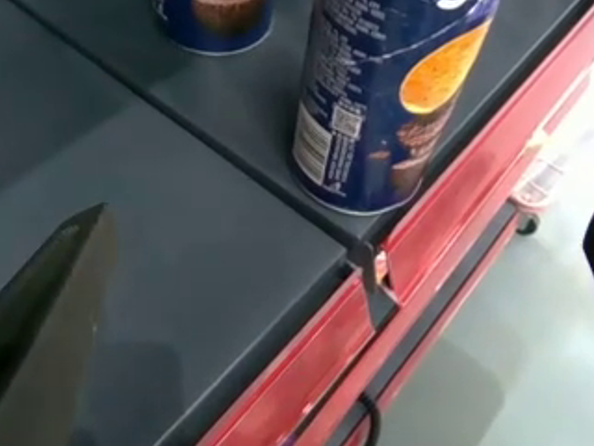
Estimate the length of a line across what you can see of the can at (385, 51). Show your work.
True size ≈ 6.2 cm
Endpoints: (310, 38), (470, 67)
Apparent size = √((470 - 310)² + (67 - 38)²) = 163 px
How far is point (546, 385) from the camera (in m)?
1.293
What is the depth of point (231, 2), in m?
0.315
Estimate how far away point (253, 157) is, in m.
0.307
